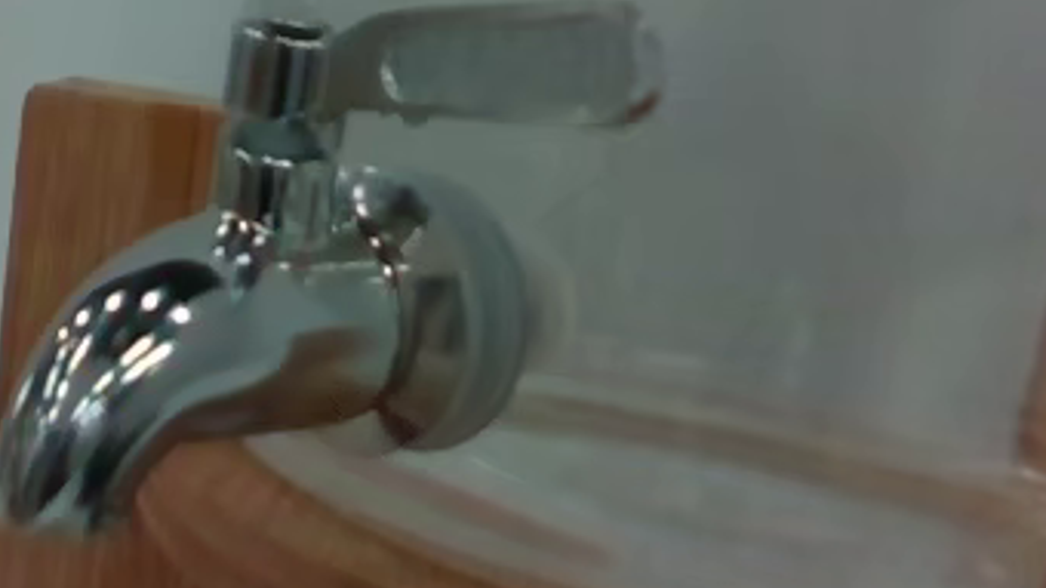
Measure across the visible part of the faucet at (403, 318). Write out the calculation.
Physical size: about 4.0 cm
Endpoints: (214, 197), (512, 388)
Size in the image = sqrt((512 - 214)^2 + (388 - 197)^2) = 354 px
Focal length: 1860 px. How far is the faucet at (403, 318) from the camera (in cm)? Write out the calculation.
Distance from the camera = focal length * physical size / size in the image = 1860 * 4.0 / 354 = 21.0 cm
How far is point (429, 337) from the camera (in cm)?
20.7
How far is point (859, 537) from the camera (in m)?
0.216
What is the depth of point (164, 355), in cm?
19.6
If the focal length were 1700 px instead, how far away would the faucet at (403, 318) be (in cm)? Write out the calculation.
Distance from the camera = focal length * physical size / size in the image = 1700 * 4.0 / 354 = 19.2 cm
